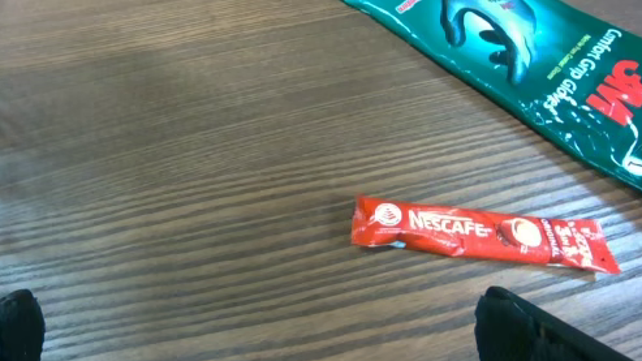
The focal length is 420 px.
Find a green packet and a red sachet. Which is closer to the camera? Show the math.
Green packet: pixel (574, 74), depth ≈ 30.0 cm
Red sachet: pixel (435, 228), depth ≈ 24.6 cm
Comparison: 24.6 < 30.0
Answer: red sachet
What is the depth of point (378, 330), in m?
0.226
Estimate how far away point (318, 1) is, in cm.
34.9
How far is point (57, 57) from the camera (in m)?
0.313
